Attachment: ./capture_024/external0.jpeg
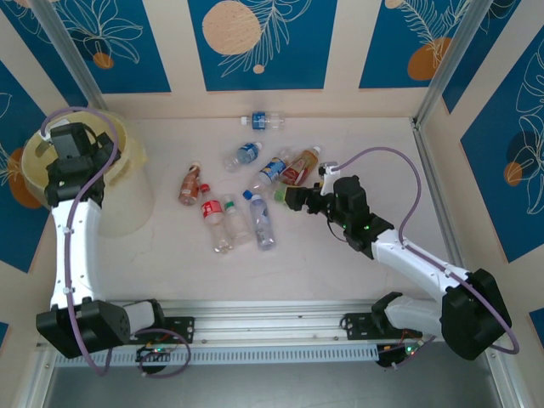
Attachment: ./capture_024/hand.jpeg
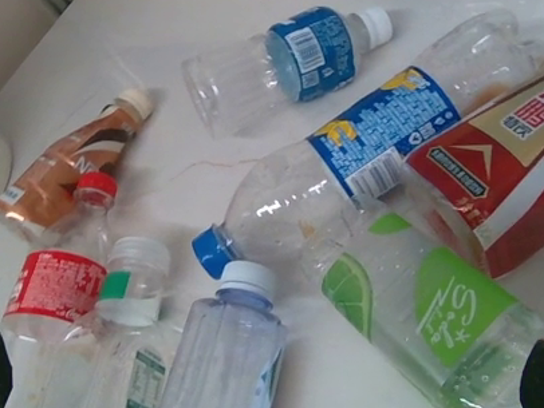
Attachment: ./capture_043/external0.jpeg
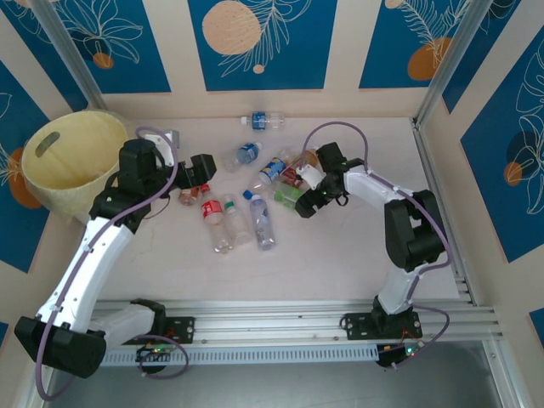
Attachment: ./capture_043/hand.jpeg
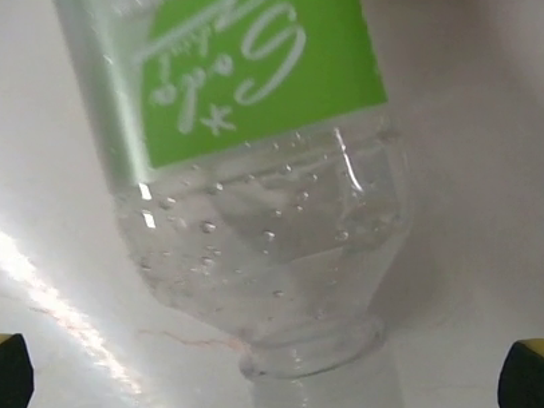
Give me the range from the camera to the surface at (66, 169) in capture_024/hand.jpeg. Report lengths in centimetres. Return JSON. {"result_cm": 42}
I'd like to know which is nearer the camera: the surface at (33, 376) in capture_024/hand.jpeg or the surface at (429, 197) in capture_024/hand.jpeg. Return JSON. {"result": "surface at (429, 197) in capture_024/hand.jpeg"}
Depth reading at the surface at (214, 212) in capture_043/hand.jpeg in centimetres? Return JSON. {"result_cm": 9}
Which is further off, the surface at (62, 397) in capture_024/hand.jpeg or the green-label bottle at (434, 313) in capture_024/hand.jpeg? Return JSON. {"result": "surface at (62, 397) in capture_024/hand.jpeg"}
